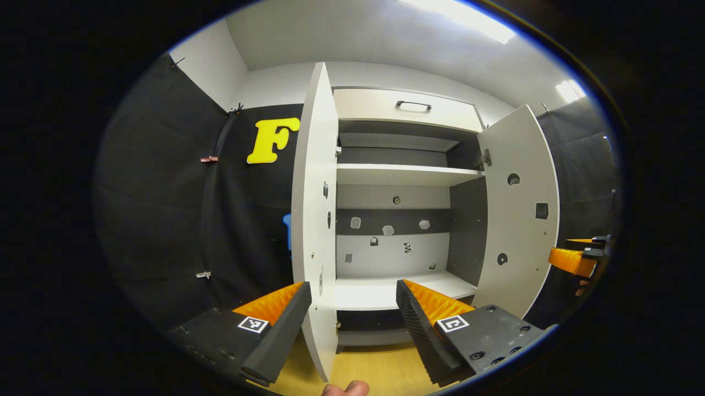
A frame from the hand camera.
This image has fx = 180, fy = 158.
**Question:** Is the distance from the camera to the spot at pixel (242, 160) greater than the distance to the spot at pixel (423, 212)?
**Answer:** Yes.

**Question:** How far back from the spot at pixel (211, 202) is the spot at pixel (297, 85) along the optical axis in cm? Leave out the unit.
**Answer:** 10.9

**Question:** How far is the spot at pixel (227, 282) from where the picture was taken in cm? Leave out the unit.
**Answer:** 56.6

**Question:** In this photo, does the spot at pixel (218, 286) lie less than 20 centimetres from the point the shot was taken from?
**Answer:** No.

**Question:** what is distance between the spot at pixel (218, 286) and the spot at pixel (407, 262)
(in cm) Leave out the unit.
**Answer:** 84.2

